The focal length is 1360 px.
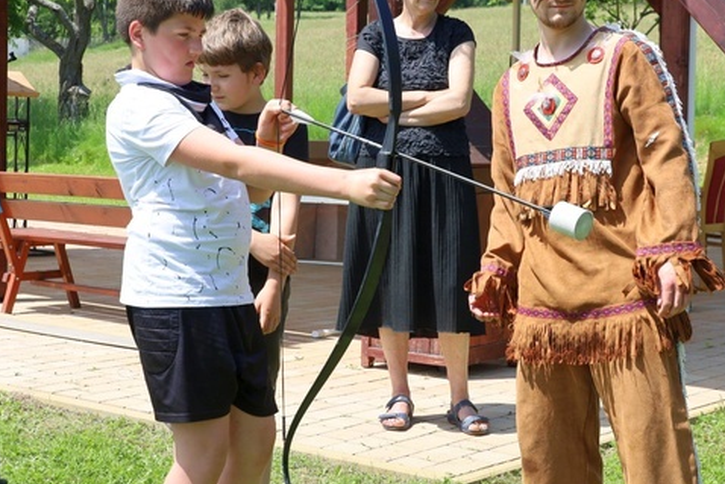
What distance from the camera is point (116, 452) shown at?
4825mm

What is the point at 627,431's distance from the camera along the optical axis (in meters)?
3.21

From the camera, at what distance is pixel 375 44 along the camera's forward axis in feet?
16.6

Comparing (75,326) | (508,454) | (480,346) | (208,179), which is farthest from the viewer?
(75,326)

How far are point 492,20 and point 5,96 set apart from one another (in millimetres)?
44665

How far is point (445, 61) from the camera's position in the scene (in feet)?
16.6

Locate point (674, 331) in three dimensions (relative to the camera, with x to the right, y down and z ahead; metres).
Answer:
(0.74, 0.21, 3.23)

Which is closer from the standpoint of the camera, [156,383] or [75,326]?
[156,383]

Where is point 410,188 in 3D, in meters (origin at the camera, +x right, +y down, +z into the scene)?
(0.18, -0.20, 5.14)

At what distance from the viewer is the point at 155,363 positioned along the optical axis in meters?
3.06

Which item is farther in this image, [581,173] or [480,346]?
[480,346]

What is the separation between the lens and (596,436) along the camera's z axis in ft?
11.2

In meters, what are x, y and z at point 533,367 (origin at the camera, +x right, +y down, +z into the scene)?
(0.42, 0.31, 3.36)

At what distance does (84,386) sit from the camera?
19.4ft

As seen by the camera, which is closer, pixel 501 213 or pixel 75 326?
pixel 501 213

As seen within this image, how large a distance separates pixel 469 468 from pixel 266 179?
2156 millimetres

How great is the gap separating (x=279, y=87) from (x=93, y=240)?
4166mm

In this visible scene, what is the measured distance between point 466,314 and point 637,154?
6.59 ft

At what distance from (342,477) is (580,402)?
1304mm

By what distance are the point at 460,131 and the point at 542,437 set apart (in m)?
1.97

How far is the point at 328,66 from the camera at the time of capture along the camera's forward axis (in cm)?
4434

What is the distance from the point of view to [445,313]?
5138mm

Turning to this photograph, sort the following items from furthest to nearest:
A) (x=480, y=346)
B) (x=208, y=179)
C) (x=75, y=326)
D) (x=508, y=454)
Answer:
(x=75, y=326) → (x=480, y=346) → (x=508, y=454) → (x=208, y=179)
